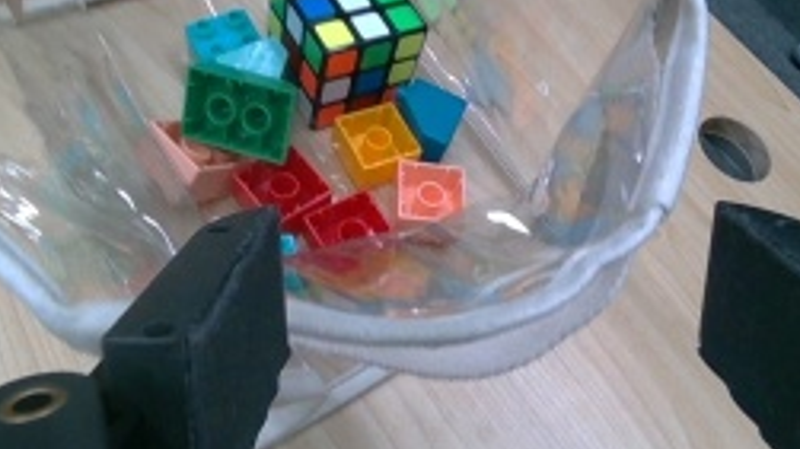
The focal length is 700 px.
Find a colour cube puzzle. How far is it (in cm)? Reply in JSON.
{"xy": [345, 20], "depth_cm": 31.5}
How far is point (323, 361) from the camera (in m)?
0.286
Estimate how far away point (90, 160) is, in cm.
30.8
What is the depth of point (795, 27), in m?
1.741
